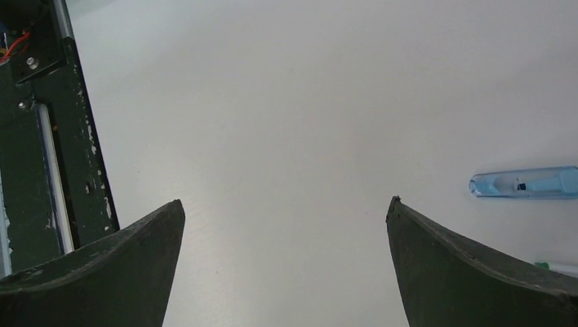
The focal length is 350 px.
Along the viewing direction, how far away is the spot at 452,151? About 31.7 centimetres from the camera.
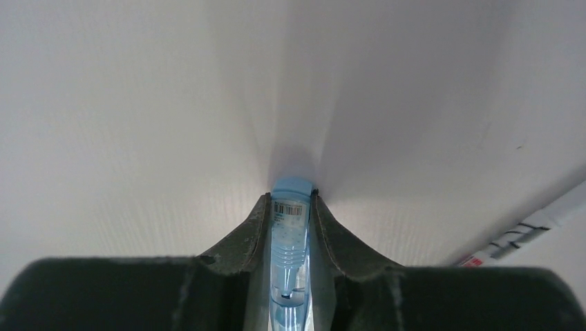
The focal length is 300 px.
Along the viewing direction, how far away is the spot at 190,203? About 17.0 centimetres from the camera.
